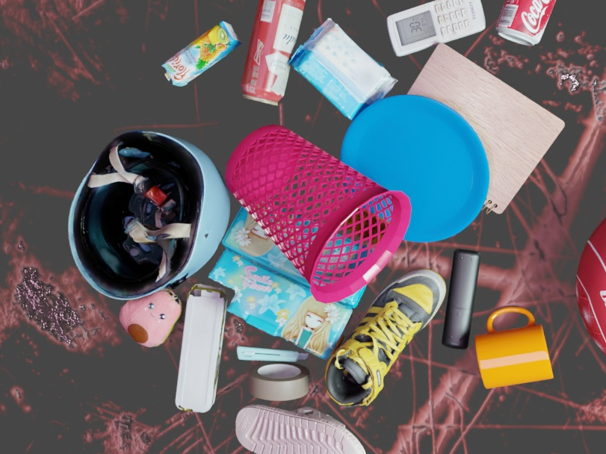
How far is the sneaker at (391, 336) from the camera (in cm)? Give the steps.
Edge pixels: (434, 271), (335, 402)
True size across the line of sight ≈ 24.0 cm
Apparent size = sqrt((434 - 335)^2 + (402 - 271)^2) = 164 px
Focal length ≈ 690 px
Distance from the camera = focal length * true size / apparent size = 690 * 24.0 / 164 = 101.0 cm
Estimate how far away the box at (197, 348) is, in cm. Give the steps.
Edge pixels: (208, 285), (194, 412)
True size across the line of sight ≈ 21.0 cm
Apparent size = sqrt((208 - 194)^2 + (412 - 285)^2) = 128 px
Distance from the camera = focal length * true size / apparent size = 690 * 21.0 / 128 = 113.2 cm
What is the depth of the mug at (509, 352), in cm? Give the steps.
Edge pixels: (503, 307), (518, 384)
True size across the line of sight ≈ 11.5 cm
Apparent size = sqrt((518 - 503)^2 + (384 - 307)^2) = 78 px
Distance from the camera = focal length * true size / apparent size = 690 * 11.5 / 78 = 101.7 cm
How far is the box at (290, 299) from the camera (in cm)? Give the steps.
Edge pixels: (222, 241), (347, 321)
True size across the line of sight ≈ 22.5 cm
Apparent size = sqrt((347 - 222)^2 + (321 - 241)^2) = 148 px
Distance from the camera = focal length * true size / apparent size = 690 * 22.5 / 148 = 104.9 cm
